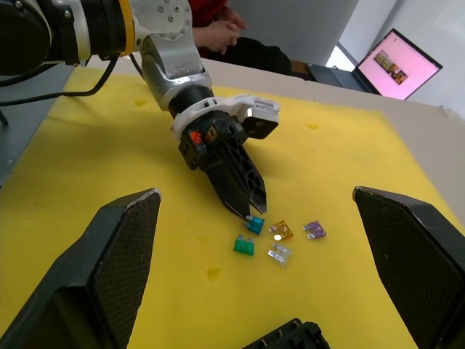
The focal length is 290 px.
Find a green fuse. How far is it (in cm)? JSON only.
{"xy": [243, 246], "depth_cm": 25.4}
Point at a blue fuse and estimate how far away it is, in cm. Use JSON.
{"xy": [254, 223], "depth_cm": 26.9}
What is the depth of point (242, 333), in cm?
21.2
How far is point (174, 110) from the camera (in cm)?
28.3
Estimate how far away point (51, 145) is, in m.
0.286
